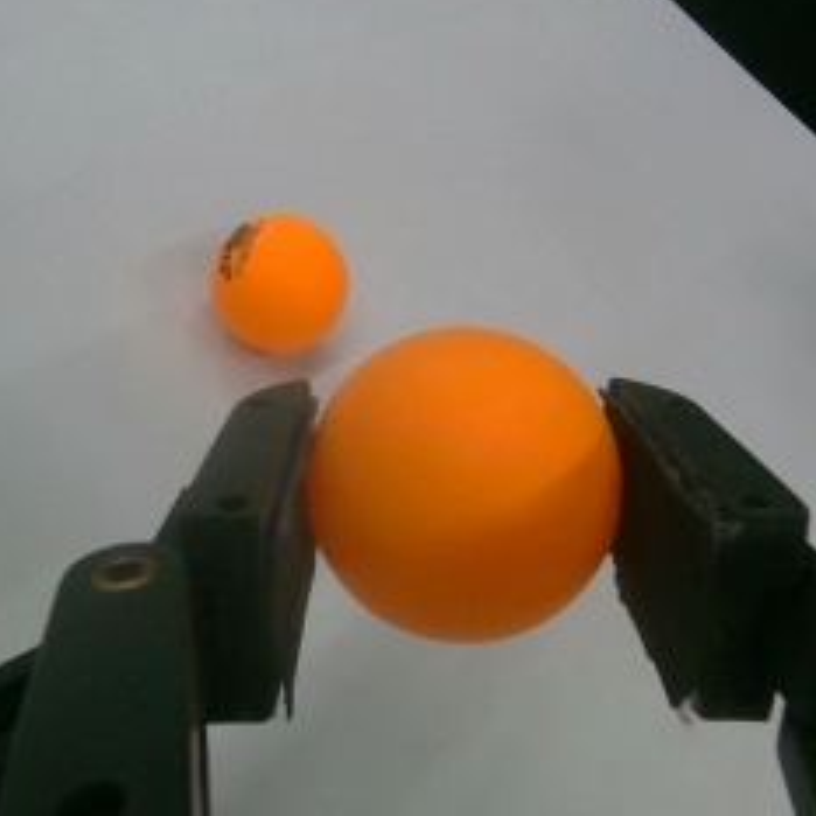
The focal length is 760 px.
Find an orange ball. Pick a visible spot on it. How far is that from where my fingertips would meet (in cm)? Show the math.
Where the fingertips would meet: at (450, 446), depth: about 11.4 cm
Orange ball: at (464, 471), depth: about 7.9 cm
Ahead = object depth - fingertip depth = 7.9 - 11.4 = -3.5 cm
Right of the fingertips: about -0.1 cm
Down from the fingertips: about 0.0 cm
Total distance = sqrt(ahead^2 + right^2 + down^2) = sqrt((-3.5)^2 + (-0.1)^2 + 0.0^2) = 3.5 cm
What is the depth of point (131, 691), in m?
0.055
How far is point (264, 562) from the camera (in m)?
0.072
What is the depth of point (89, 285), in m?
0.223
